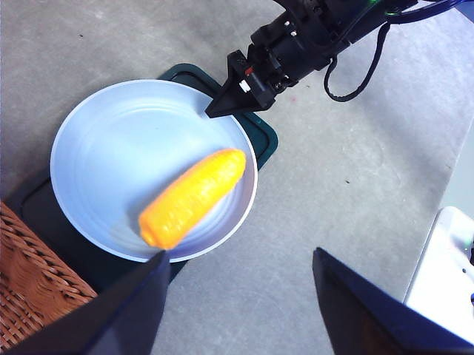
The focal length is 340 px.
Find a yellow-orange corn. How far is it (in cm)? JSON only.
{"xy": [189, 197], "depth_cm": 32.5}
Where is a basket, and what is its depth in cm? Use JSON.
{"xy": [41, 290], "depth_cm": 26.0}
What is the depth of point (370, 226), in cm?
42.8
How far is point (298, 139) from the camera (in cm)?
44.8
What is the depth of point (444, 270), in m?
0.433
